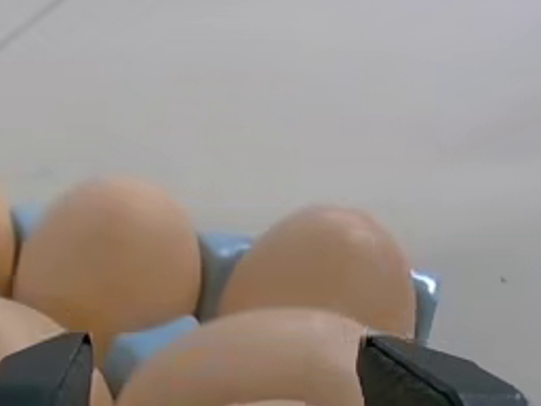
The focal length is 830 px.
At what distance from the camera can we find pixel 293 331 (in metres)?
0.148

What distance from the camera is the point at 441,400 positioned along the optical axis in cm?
7.8

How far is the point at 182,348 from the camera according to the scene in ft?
0.500

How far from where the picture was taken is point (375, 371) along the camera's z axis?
9.7cm

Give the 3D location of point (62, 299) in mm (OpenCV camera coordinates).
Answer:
(-45, 21, 177)

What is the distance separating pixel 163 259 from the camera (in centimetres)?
18.2

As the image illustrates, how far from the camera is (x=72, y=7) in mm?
488

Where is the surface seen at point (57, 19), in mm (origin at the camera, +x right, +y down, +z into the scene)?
(-119, -102, 471)

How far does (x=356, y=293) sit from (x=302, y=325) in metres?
0.020

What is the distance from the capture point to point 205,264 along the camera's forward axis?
0.621 feet

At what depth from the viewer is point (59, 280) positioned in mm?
178

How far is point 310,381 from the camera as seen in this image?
131 mm

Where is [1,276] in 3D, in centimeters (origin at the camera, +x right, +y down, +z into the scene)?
(-6.4, 1.7, 19.0)
